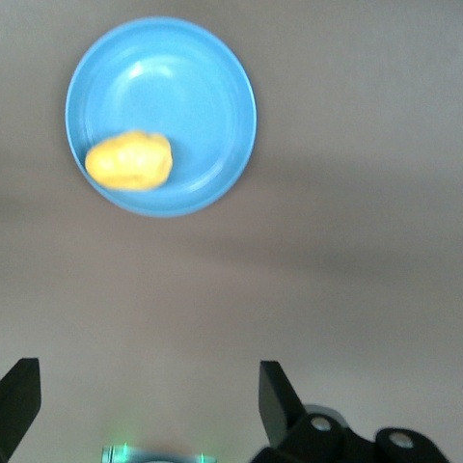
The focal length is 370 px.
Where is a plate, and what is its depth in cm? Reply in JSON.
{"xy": [195, 87], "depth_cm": 39.2}
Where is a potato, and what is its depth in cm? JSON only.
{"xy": [130, 160], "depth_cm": 37.1}
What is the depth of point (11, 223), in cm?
46.1
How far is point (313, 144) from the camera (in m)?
0.42
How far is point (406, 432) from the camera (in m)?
0.10
